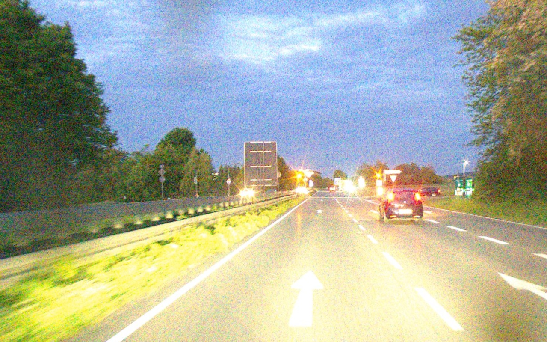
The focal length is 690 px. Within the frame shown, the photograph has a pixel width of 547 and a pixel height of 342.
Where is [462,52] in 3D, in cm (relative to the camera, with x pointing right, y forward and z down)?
(1290, 4632, -768)

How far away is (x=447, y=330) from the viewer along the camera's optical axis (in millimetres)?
7495

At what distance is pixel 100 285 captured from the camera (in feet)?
29.4

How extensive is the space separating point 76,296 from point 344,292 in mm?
4176

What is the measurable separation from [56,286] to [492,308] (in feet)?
17.6

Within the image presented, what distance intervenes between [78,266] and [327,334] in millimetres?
3618

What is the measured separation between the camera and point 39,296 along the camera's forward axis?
719cm

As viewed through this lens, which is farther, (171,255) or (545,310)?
(171,255)

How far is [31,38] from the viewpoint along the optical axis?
4239cm

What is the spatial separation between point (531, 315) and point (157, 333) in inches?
176

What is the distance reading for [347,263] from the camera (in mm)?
14265

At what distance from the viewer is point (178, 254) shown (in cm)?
1258

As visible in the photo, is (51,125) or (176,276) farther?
(51,125)

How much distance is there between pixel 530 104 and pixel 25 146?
91.4 ft

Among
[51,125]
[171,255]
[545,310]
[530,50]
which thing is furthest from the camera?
[51,125]

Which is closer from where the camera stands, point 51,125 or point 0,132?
point 0,132

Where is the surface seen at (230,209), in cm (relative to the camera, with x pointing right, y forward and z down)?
(-149, 2421, 126)

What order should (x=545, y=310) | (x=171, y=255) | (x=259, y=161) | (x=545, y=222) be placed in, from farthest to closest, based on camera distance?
(x=259, y=161) > (x=545, y=222) > (x=171, y=255) > (x=545, y=310)

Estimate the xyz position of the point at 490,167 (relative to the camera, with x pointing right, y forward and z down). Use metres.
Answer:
(16.57, 51.70, -0.30)

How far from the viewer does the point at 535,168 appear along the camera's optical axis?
143 ft

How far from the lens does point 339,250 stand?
1735 cm

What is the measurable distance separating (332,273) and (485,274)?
278cm

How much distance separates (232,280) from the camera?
11.8 m
